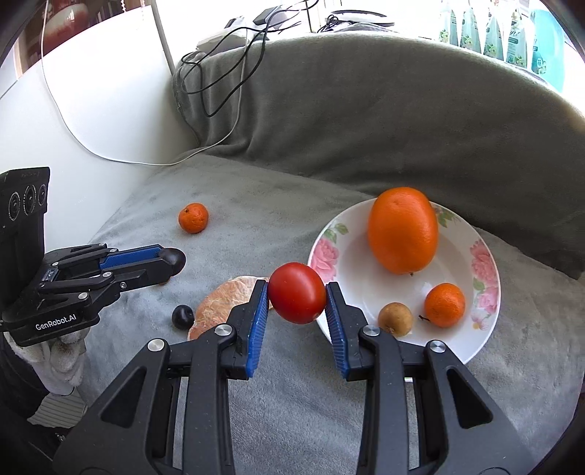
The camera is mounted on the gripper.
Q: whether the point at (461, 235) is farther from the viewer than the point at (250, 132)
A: nope
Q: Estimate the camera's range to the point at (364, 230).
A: 217 mm
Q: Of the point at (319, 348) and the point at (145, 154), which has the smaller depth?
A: the point at (319, 348)
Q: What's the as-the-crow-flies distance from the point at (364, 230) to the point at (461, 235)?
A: 105 mm
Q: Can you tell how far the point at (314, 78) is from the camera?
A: 228 mm
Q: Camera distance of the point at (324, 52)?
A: 195 mm
